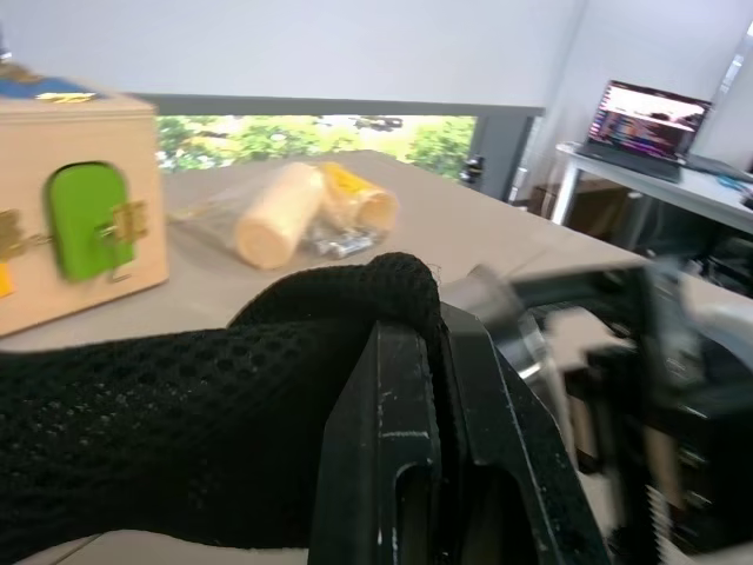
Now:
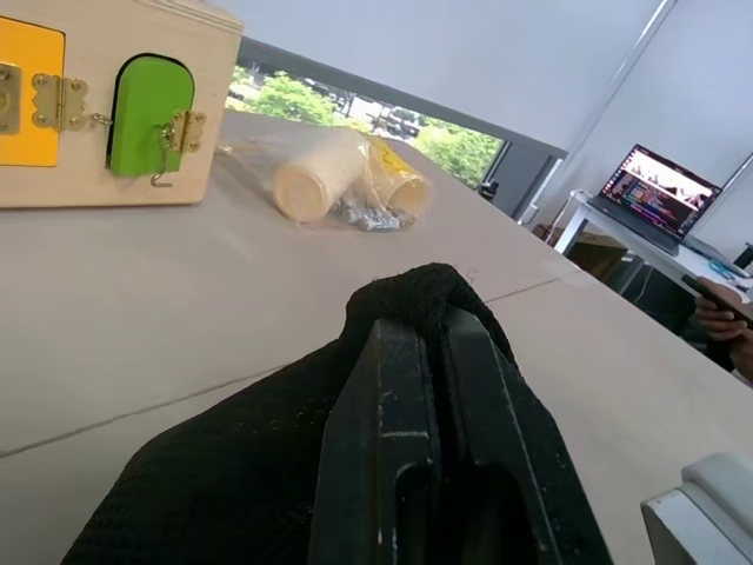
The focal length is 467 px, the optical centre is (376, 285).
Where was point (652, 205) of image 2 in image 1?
[643, 137]
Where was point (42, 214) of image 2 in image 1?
[16, 338]
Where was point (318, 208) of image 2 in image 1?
[283, 252]
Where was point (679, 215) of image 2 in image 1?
[673, 140]
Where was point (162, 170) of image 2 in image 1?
[116, 264]
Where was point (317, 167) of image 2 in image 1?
[271, 214]
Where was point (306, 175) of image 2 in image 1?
[262, 225]
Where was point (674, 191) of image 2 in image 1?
[662, 116]
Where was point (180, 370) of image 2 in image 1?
hidden
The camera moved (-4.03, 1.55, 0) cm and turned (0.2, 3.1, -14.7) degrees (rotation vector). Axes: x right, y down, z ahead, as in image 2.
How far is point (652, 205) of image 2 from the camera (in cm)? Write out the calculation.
In image 1: (643, 137)
Lens distortion: small
Without the rotation = (643, 137) rotated by (-0.2, -3.1, 14.7) degrees = (638, 210)
Disparity in x = 638 − 652 = -14 px
Pixels from centre = 638 − 376 = 262 px
Depth = (focal length × move right − pixels from centre × move ahead) / disparity = (467 × (-4.03) − 262 × 0) / (-14) = (-1882.01 − 0) / (-14) = -1882.01 / (-14) = 134.4 cm
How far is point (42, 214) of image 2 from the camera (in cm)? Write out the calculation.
In image 1: (16, 338)
Lens distortion: small
Without the rotation = (16, 338) rotated by (-0.2, -3.1, 14.7) degrees = (-28, 241)
Disparity in x = -28 − 42 = -70 px
Pixels from centre = -28 − 376 = -404 px
Depth = (focal length × move right − pixels from centre × move ahead) / disparity = (467 × (-4.03) − (-404) × 0) / (-70) = (-1882.01 − 0) / (-70) = -1882.01 / (-70) = 26.9 cm
